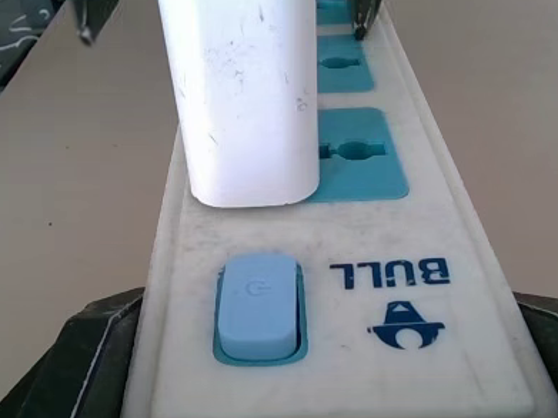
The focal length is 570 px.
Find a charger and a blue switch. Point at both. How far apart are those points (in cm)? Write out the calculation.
Charger: at (240, 52), depth ≈ 8.0 cm
Blue switch: at (257, 303), depth ≈ 7.6 cm
Difference in the image plane ≈ 3.5 cm
Depth difference = 8.0 - 7.6 = 0.4 cm
Distance = sqrt(difference in the image plane^2 + depth difference^2) = sqrt(3.5^2 + 0.4^2) = 3.5 cm
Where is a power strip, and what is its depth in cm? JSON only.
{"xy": [398, 367], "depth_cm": 7.2}
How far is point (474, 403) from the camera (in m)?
0.068
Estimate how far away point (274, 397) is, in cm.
7.0
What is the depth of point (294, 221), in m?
0.092
